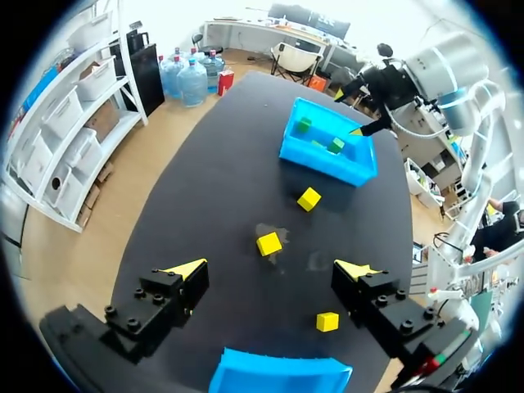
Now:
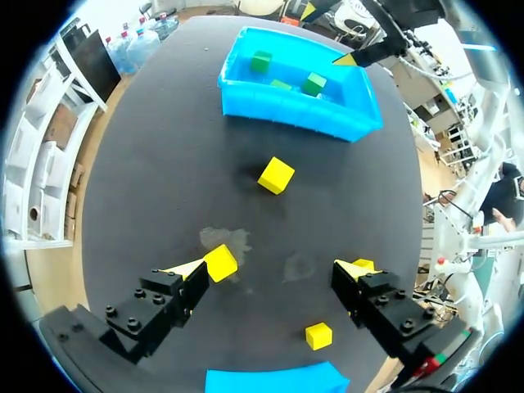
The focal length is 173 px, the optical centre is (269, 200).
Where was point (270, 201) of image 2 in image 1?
[303, 215]
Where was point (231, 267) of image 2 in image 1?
[277, 246]
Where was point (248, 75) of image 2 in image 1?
[296, 133]
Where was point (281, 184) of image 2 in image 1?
[312, 204]
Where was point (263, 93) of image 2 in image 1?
[308, 148]
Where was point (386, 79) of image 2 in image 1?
[390, 140]
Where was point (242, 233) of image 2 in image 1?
[284, 231]
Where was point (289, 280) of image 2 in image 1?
[310, 269]
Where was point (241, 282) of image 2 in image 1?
[278, 264]
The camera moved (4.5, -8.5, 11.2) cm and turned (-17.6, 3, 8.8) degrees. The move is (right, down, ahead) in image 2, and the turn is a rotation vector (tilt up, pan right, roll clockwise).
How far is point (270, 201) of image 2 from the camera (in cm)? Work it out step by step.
Match in image 1: (303, 215)
Lens distortion: small
Without the rotation = (303, 215) rotated by (17.6, -3, -8.8) degrees = (292, 157)
Shift in y = 157 - 201 = -44 px
Pixels from centre = 157 - 200 = -43 px
Depth = (focal length * move down - pixels from centre * move ahead) / shift = (173 * (-8.5) - (-43) * 11.2) / (-44) = (-1470.5 - (-481.6)) / (-44) = -988.9 / (-44) = 22.5 cm
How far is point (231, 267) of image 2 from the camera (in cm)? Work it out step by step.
Match in image 1: (277, 246)
Lens distortion: too large to triangulate
Depth by eye ≈ 17.1 cm
